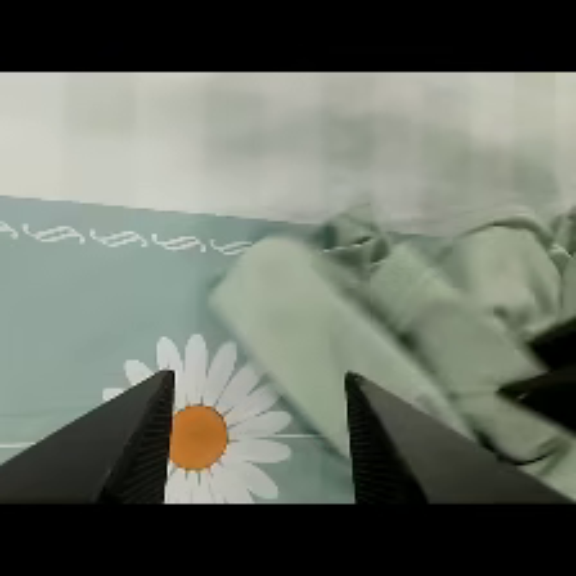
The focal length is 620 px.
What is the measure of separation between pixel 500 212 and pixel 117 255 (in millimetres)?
268

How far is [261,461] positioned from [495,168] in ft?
0.86

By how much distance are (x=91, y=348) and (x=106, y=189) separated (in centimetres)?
8.9

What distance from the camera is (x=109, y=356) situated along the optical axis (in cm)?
34.0

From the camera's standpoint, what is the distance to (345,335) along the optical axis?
1.264 feet

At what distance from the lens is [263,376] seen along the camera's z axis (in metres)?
0.37

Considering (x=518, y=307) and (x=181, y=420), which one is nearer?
(x=181, y=420)

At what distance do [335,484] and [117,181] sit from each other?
0.22 m

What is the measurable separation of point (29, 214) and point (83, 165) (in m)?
0.04

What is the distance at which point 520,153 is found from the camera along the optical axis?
447 mm

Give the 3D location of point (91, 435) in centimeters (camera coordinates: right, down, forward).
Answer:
(-2.5, 1.9, 8.6)

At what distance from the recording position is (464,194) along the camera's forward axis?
42.8cm

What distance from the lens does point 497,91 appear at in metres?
0.44

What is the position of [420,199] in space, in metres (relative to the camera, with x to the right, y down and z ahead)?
(0.102, -0.067, 0.416)

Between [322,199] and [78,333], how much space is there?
0.17 m

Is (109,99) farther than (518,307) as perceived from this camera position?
No

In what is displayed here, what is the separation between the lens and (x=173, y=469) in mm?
347

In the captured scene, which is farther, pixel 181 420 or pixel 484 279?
pixel 484 279

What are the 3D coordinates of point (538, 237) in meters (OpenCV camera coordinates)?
(0.196, -0.044, 0.448)

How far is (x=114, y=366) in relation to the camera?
0.34 metres

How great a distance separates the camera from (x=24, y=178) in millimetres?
330
